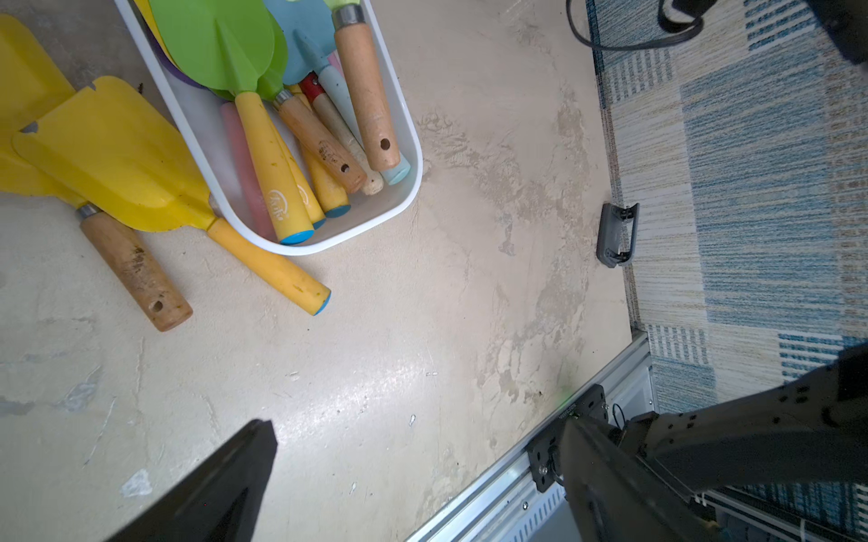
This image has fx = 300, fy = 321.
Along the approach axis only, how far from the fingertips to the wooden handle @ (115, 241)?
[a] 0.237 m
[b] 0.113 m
b
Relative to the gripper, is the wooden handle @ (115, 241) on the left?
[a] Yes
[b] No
a
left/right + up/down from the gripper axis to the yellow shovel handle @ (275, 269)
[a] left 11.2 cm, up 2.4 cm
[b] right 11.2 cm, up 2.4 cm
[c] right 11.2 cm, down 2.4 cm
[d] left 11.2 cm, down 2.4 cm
d
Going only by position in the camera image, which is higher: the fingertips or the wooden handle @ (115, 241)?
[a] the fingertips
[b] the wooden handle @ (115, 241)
b
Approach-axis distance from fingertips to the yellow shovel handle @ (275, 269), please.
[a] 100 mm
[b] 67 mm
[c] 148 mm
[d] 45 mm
c
